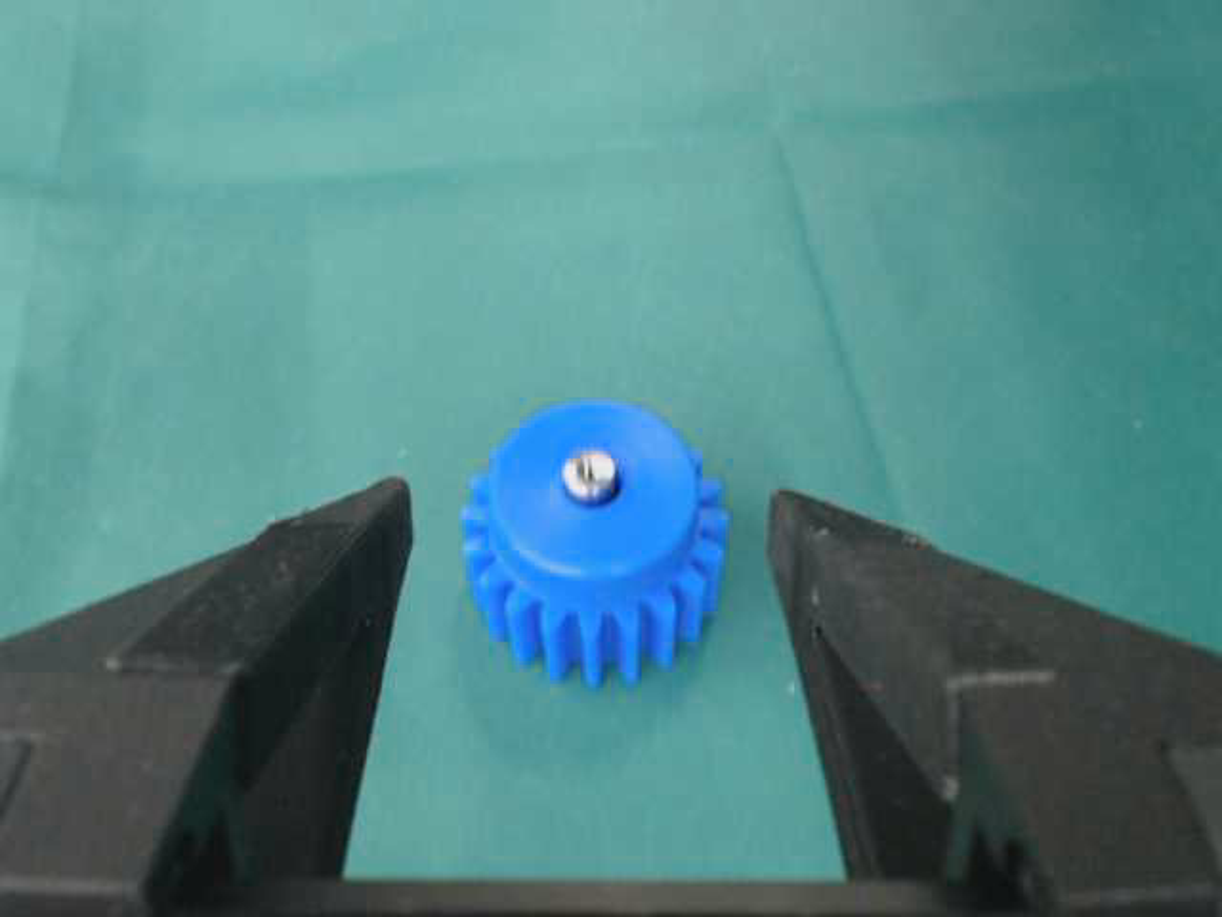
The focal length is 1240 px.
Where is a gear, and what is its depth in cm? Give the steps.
Location: (596, 520)
Opposite edges: (594, 402), (594, 684)
Span in the image = 684 - 402 = 282 px
True span ≈ 6.9 cm
Depth = focal length · true span / span in the image = 1240 · 6.9 / 282 = 30.3 cm
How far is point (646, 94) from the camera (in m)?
0.424
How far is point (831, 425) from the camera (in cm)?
34.8
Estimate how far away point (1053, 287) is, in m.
0.374
